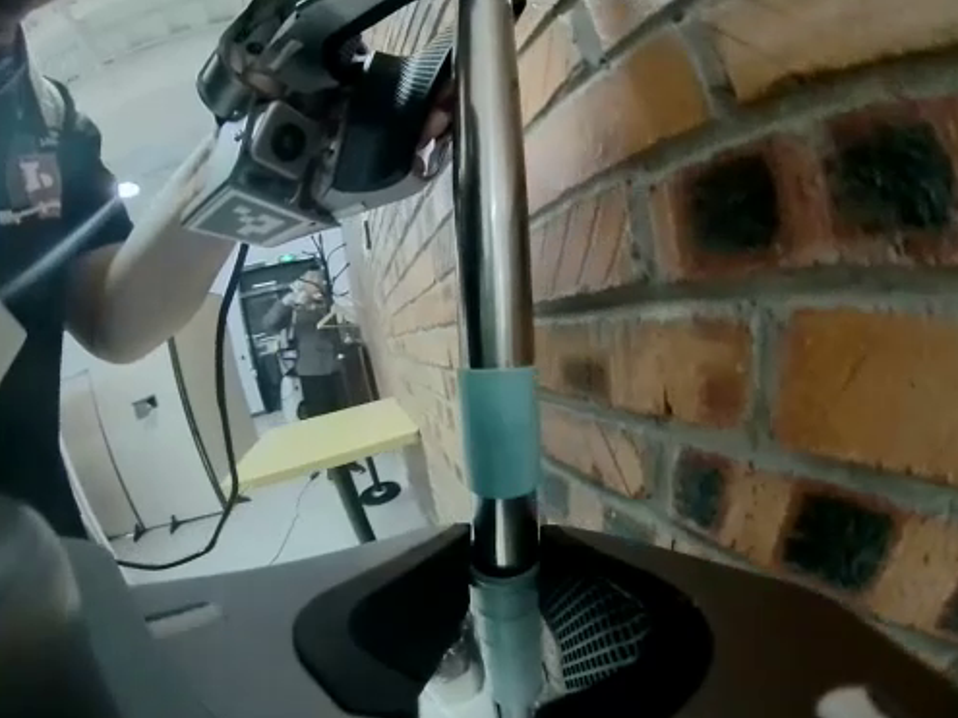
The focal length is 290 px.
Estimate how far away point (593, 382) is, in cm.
17.4
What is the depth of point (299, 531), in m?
1.797
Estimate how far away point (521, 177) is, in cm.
8.5
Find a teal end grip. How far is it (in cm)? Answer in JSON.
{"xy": [498, 399], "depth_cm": 9.2}
